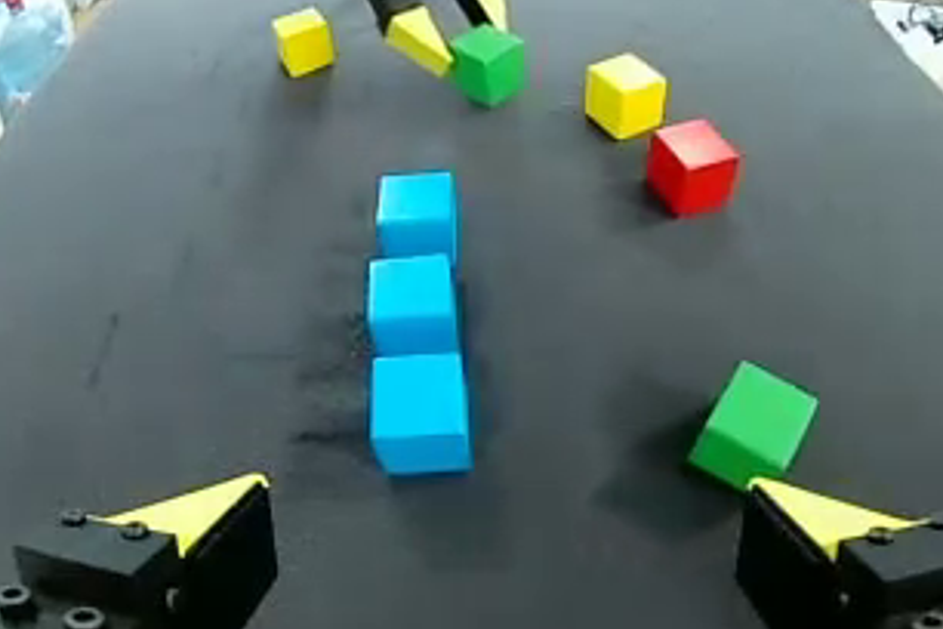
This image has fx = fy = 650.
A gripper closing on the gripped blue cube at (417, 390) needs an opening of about 3 cm.
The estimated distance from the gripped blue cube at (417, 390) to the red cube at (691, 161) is 16 cm.
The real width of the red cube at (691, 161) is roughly 4 cm.
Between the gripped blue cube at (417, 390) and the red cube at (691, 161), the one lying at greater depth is the red cube.
